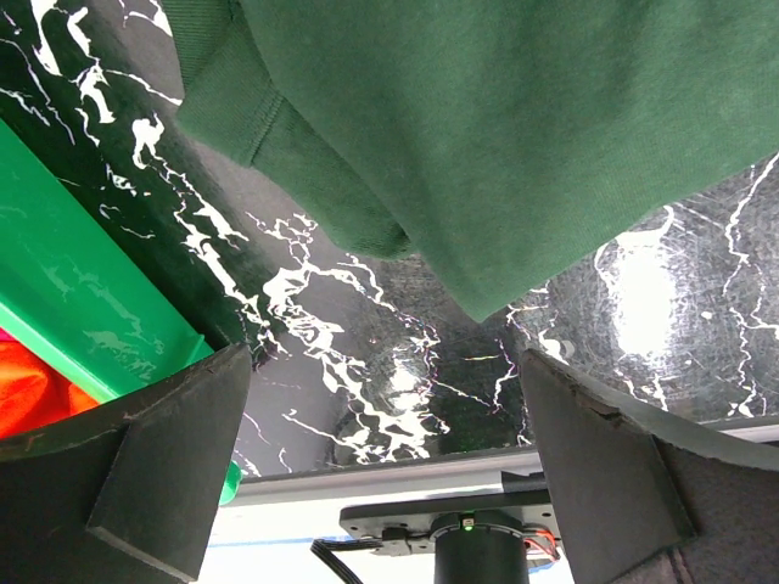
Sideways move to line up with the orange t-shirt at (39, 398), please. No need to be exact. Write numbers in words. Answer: thirteen centimetres left
